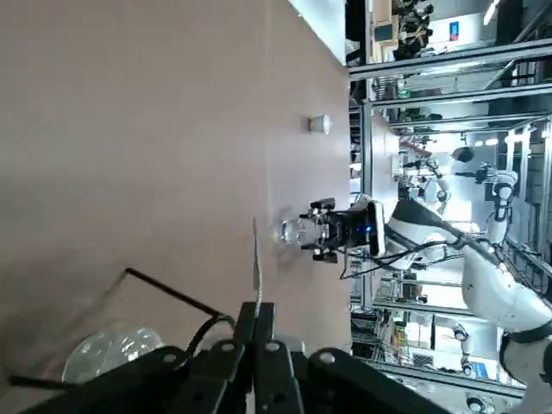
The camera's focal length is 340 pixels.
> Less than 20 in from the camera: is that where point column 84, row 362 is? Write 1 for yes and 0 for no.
1
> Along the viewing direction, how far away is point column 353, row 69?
1279 mm
